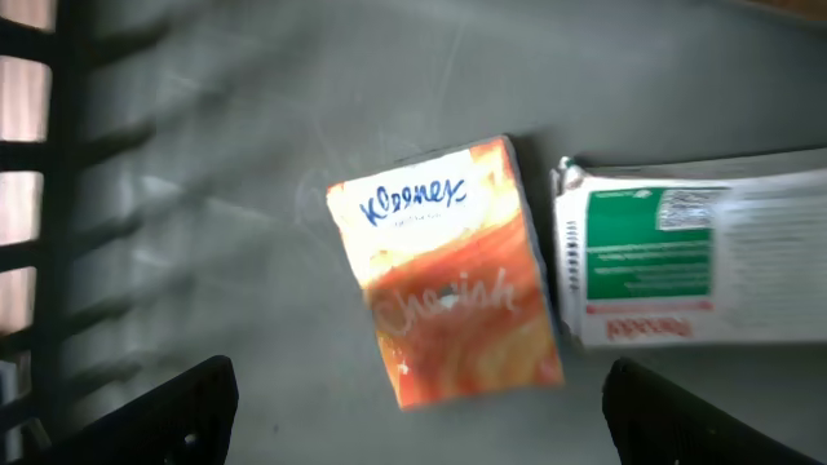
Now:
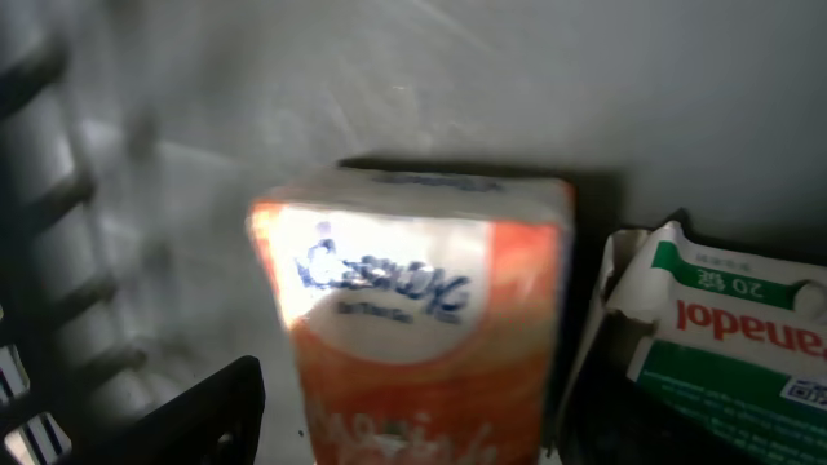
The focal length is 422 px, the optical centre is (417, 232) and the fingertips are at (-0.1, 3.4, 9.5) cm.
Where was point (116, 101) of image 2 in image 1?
[186, 165]
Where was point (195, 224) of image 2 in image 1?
[223, 258]
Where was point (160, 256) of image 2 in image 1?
[185, 281]
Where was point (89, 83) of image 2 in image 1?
[165, 152]
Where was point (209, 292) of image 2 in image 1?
[220, 312]
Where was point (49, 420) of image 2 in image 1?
[31, 426]
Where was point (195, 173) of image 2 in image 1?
[232, 222]
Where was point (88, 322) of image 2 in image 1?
[91, 336]
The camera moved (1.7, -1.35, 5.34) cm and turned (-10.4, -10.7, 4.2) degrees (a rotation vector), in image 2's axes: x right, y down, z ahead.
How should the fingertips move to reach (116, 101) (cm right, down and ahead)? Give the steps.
Match in image 1: (186, 165)
Lens distortion: small
Corrected for the turn = (186, 165) rotated by (10.4, 10.7, -4.2) degrees = (266, 106)
Disparity in x = 266 - 116 = 150 px
Pixels from centre = 266 - 417 = -151 px
Depth = (focal length · move right - pixels from centre · move ahead) / disparity = (422 · 1.7 - (-151) · 5.34) / 150 = (717.4 - (-806.34)) / 150 = 1523.74 / 150 = 10.2 cm
Right of the camera = (x - centre x) · depth / focal length = (116 - 417) · 10.2 / 422 = -7.3 cm
Down from the camera = (y - centre y) · depth / focal length = (101 - 232) · 10.2 / 422 = -3.2 cm
Offset = (right, down, depth) - fingertips = (-7.3, -3.2, 10.2) - (-0.1, 3.4, 9.5) = (-7.2, -6.6, 0.7) cm
Would the fingertips close on that exact spot? no
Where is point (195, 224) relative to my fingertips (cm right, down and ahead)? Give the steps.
Match in image 1: (223, 258)
Lens distortion: small
Corrected for the turn = (223, 258) rotated by (10.4, 10.7, -4.2) degrees = (311, 192)
Disparity in x = 311 - 195 = 116 px
Pixels from centre = 311 - 417 = -106 px
Depth = (focal length · move right - pixels from centre · move ahead) / disparity = (422 · 1.7 - (-106) · 5.34) / 116 = (717.4 - (-566.04)) / 116 = 1283.44 / 116 = 11.1 cm
Right of the camera = (x - centre x) · depth / focal length = (195 - 417) · 11.1 / 422 = -5.8 cm
Down from the camera = (y - centre y) · depth / focal length = (224 - 232) · 11.1 / 422 = -0.2 cm
Offset = (right, down, depth) - fingertips = (-5.8, -0.2, 11.1) - (-0.1, 3.4, 9.5) = (-5.7, -3.6, 1.6) cm
Would the fingertips close on that exact spot? no
